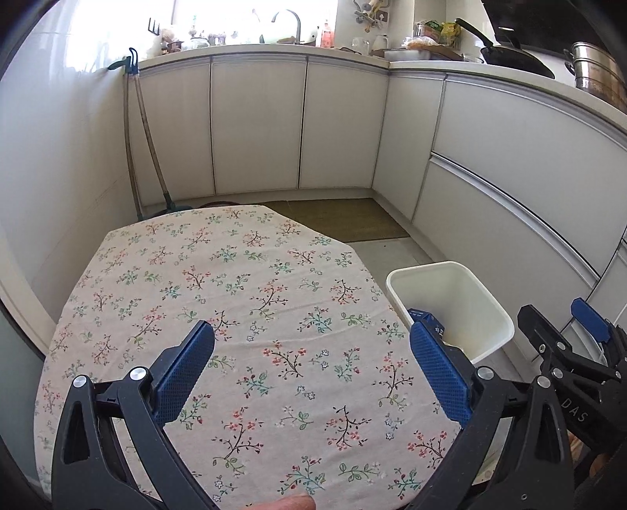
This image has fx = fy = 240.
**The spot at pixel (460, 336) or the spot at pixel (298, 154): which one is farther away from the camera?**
The spot at pixel (298, 154).

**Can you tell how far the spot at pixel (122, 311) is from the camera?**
30.0 centimetres.

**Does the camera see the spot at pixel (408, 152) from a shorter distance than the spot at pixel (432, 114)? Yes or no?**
No.

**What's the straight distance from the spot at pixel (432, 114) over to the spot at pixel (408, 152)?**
21.8 centimetres.

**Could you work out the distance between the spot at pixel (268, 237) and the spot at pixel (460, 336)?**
49.0 centimetres.

